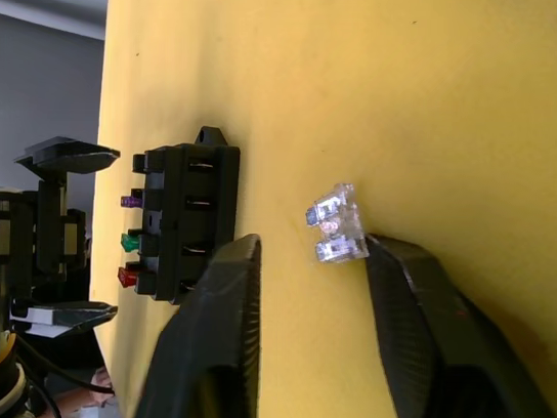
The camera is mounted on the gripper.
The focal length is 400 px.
depth from camera for pixel (458, 21)
(Unit: cm) Roughly is fine.
Approx. 8 cm
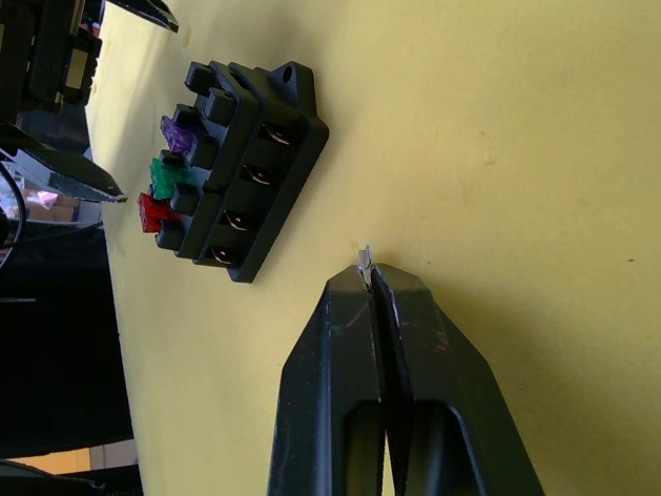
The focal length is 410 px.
depth from camera for pixel (338, 314)
(Unit: cm) Roughly is fine.
Approx. 7 cm
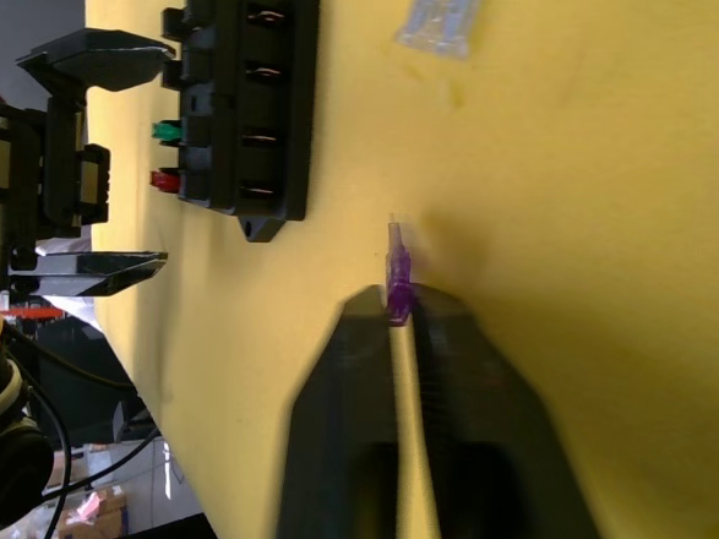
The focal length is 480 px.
depth from camera for pixel (660, 490)
(Unit: cm) Roughly is fine.
Approx. 7 cm
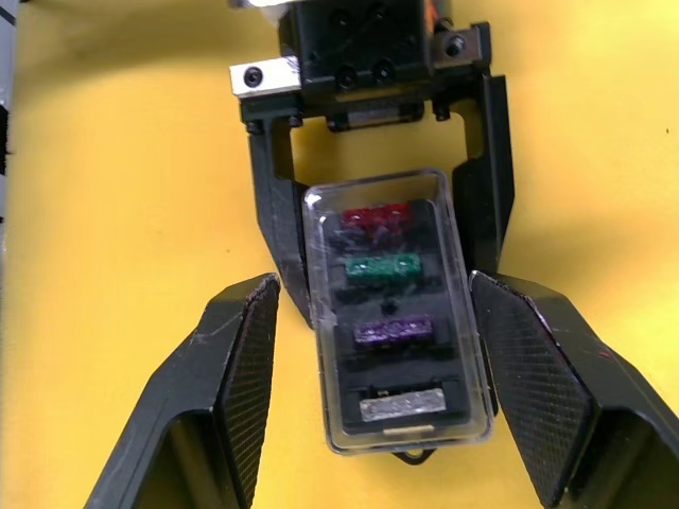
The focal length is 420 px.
depth from camera for pixel (253, 326)
(Unit: cm) Roughly is fine.
Approx. 8 cm
